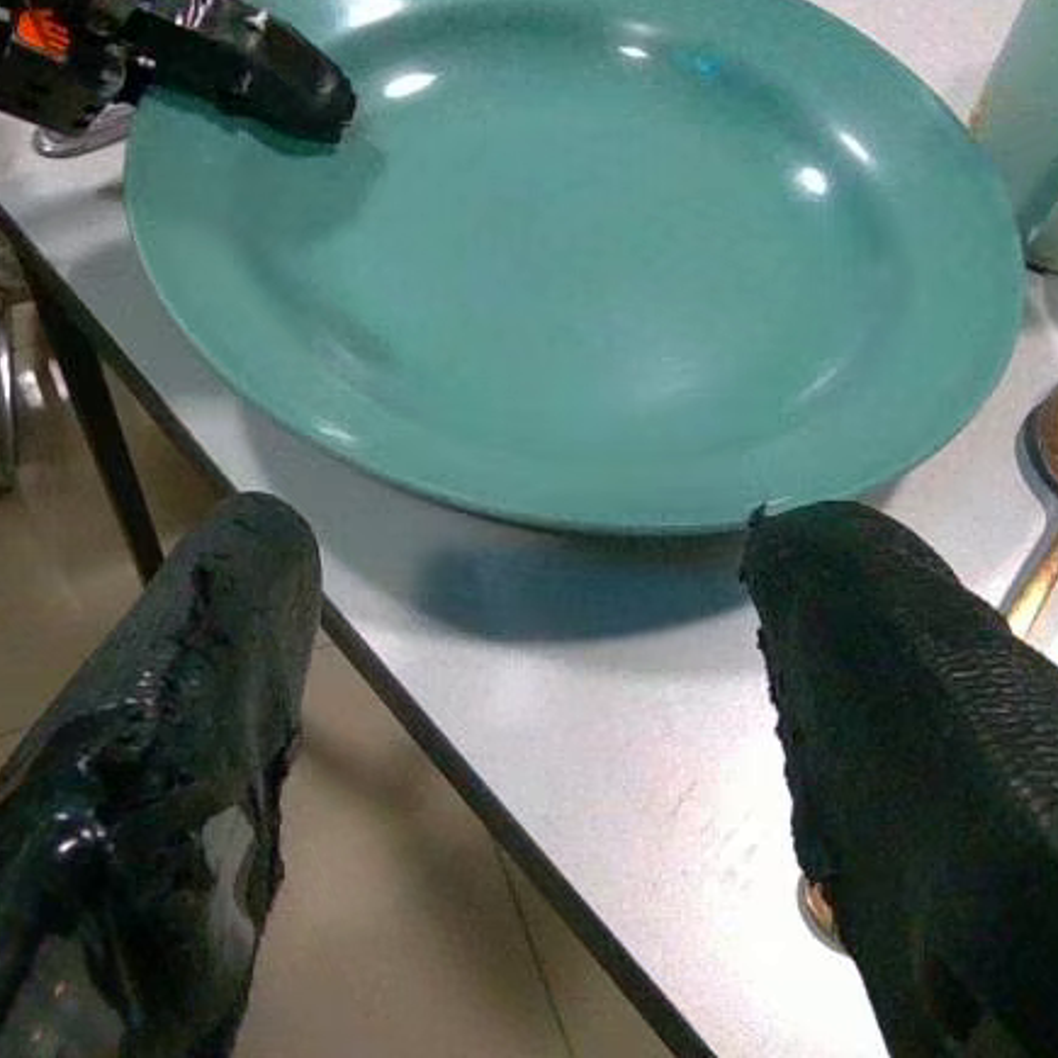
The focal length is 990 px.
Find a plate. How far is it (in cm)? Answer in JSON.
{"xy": [565, 205], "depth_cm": 28.5}
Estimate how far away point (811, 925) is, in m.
0.19
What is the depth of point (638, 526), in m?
0.20
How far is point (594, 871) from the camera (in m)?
0.19
